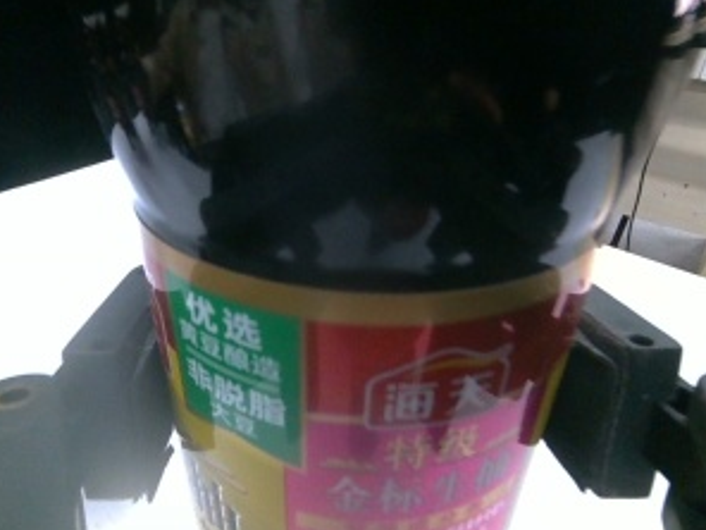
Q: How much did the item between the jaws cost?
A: The photo doesn't show its price.
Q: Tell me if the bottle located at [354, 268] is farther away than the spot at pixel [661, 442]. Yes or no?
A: No.
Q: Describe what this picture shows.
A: A close-up of a dark bottle with a red, green and gold label in Chinese, held between black gripper jaws above a bright white surface.
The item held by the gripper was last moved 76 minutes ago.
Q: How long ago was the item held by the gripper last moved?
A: 76 minutes ago
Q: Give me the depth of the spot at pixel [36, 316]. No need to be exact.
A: Estimated at 28 cm.
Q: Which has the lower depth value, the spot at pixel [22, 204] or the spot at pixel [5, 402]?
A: The spot at pixel [5, 402].
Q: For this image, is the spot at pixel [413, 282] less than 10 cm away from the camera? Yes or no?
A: Yes.
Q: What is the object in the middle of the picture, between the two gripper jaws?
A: A dark bottle with a label
